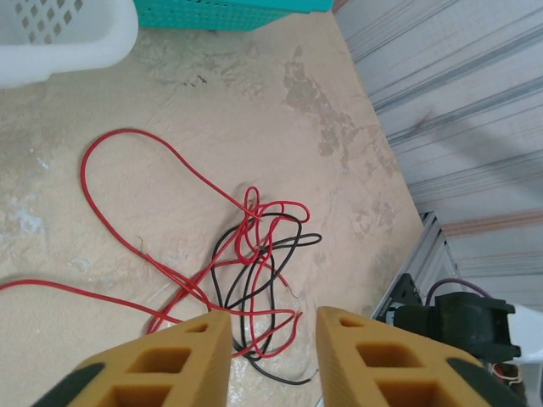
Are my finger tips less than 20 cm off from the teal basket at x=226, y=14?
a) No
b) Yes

a

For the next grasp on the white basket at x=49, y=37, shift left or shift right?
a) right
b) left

b

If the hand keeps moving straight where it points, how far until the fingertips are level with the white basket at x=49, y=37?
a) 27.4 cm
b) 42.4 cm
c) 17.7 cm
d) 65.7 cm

c

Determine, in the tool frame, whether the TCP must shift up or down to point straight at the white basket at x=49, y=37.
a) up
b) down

a

